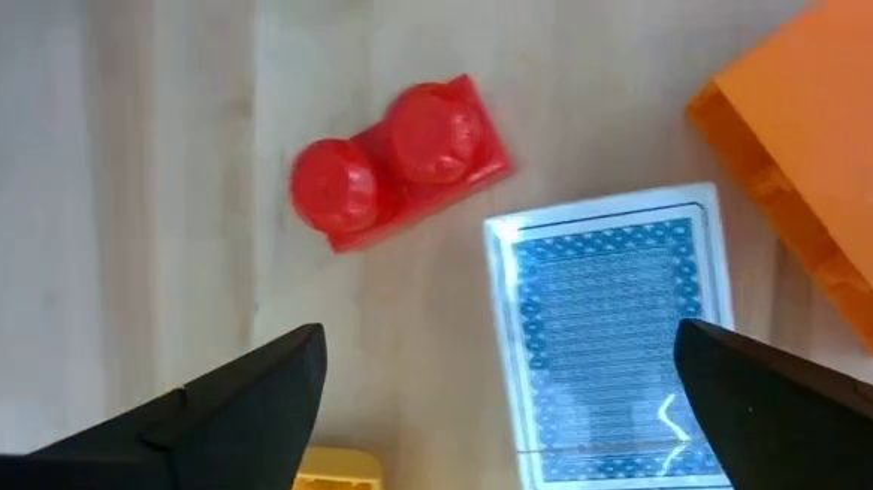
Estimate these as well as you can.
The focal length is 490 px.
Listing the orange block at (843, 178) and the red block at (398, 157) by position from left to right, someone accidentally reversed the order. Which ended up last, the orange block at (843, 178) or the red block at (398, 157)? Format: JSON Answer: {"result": "the red block"}
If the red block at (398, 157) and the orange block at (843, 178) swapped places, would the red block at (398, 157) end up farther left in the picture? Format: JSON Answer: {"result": "no"}
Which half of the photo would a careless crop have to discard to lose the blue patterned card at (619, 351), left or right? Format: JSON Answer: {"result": "right"}
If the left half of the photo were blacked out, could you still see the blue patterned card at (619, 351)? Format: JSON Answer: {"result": "yes"}
